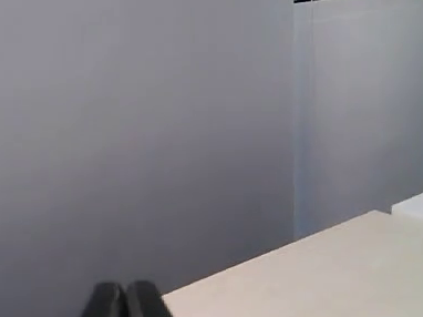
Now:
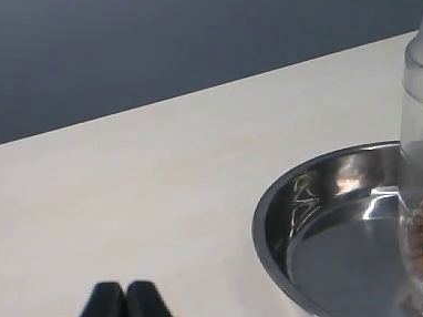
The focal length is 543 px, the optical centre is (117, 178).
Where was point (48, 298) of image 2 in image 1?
out of view
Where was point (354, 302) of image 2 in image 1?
out of view
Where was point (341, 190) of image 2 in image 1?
out of view
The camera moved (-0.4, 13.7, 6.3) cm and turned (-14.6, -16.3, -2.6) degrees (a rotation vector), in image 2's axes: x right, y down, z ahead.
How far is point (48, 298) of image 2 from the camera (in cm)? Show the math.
In image 1: out of view, so can't triangulate
Depth ≈ 40.9 cm
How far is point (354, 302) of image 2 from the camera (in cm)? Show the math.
In image 1: out of view, so can't triangulate
Depth ≈ 35.0 cm
